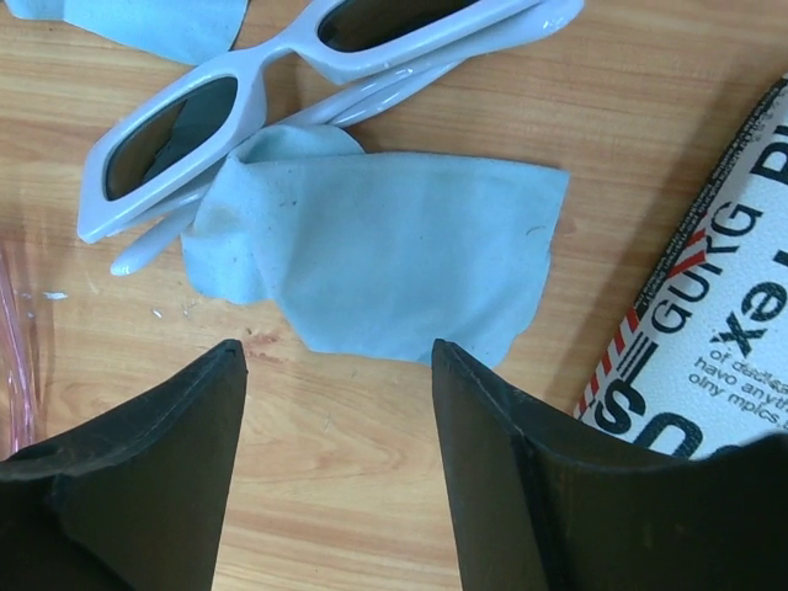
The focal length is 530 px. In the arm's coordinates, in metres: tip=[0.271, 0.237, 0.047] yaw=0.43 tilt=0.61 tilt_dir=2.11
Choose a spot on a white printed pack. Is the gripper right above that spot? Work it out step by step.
White printed pack: pixel (770, 271)
Spot straight below the gripper: (327, 324)
Offset right in the picture ~ 0.117 m
Offset up in the picture ~ 0.025 m
Picture right, in the arm's axes = (cos(yaw), sin(yaw)) = (cos(0.43), sin(0.43)) = (0.909, 0.417)
Picture up, in the arm's axes = (-sin(yaw), cos(yaw)) = (-0.417, 0.909)
Move = offset right * picture right + offset up * picture up = 0.117 * (0.909, 0.417) + 0.025 * (-0.417, 0.909) = (0.096, 0.072) m
Target = tip + move = (0.271, 0.237) + (0.096, 0.072) = (0.367, 0.309) m
Length of the move = sqrt(0.096**2 + 0.072**2) = 0.120 m
Lined up (within 0.02 m)? 0.120 >= 0.02, so no
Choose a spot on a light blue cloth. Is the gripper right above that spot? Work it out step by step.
Light blue cloth: pixel (388, 246)
Spot straight below the gripper: (327, 324)
Offset right in the picture ~ 0.020 m
Offset up in the picture ~ 0.026 m
Picture right, in the arm's axes = (cos(yaw), sin(yaw)) = (cos(0.43), sin(0.43)) = (0.909, 0.417)
Picture up, in the arm's axes = (-sin(yaw), cos(yaw)) = (-0.417, 0.909)
Move = offset right * picture right + offset up * picture up = 0.020 * (0.909, 0.417) + 0.026 * (-0.417, 0.909) = (0.007, 0.032) m
Target = tip + move = (0.271, 0.237) + (0.007, 0.032) = (0.278, 0.269) m
Length of the move = sqrt(0.007**2 + 0.032**2) = 0.033 m
Lined up (within 0.02 m)? 0.033 >= 0.02, so no
